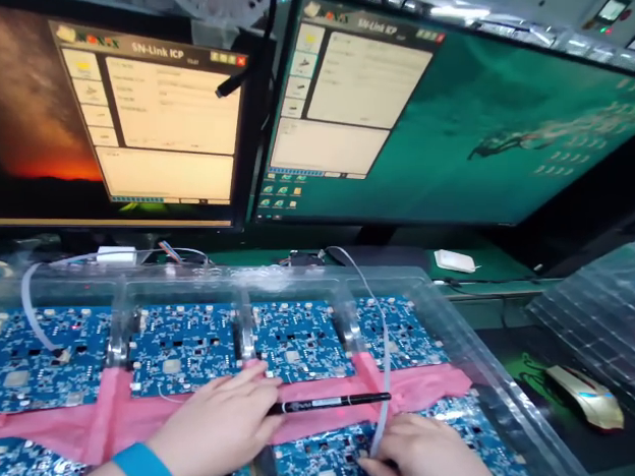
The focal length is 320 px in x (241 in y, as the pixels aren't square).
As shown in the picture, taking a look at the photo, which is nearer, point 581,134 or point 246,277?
point 246,277

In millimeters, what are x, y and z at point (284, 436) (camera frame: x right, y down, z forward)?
(-29, 238, 255)

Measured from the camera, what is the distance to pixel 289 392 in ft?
0.994

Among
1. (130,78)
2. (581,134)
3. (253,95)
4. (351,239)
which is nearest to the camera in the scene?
(130,78)

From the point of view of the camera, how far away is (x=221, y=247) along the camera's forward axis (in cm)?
57.9

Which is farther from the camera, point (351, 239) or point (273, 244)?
point (351, 239)

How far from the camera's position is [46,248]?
47.7 cm

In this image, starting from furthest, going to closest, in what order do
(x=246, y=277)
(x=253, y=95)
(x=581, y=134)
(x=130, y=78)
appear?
(x=581, y=134), (x=246, y=277), (x=253, y=95), (x=130, y=78)

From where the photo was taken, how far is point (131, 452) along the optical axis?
0.577ft

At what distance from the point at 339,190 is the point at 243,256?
0.228m

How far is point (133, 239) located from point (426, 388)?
20.15 inches

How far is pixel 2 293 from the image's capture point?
32.2 centimetres

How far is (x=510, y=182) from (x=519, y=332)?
1.105 feet

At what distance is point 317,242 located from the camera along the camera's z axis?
643 mm

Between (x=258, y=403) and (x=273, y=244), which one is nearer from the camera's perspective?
(x=258, y=403)

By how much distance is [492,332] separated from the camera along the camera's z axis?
546mm

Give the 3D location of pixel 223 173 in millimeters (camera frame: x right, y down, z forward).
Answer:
(-118, -103, 420)

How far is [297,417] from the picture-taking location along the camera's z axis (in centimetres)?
27.3

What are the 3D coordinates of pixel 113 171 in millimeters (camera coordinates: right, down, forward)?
(-233, -98, 376)

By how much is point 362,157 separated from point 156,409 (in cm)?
44.8

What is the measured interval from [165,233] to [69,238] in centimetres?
14.0

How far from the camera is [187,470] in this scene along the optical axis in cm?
17.5

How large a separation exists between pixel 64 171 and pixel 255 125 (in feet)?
0.720
